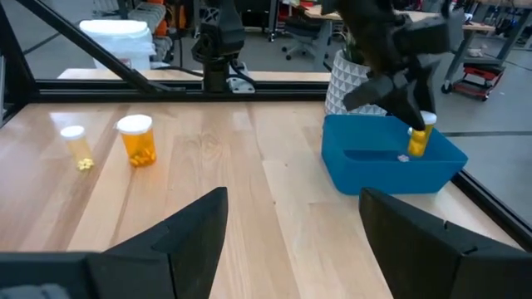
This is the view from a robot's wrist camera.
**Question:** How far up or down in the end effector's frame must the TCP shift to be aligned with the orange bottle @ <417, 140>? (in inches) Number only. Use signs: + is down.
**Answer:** 2.6

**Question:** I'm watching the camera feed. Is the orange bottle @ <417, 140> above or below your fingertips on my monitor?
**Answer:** above

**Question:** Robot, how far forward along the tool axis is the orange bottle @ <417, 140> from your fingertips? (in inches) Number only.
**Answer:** 10.6

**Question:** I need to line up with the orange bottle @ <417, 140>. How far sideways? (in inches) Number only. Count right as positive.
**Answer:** 8.1

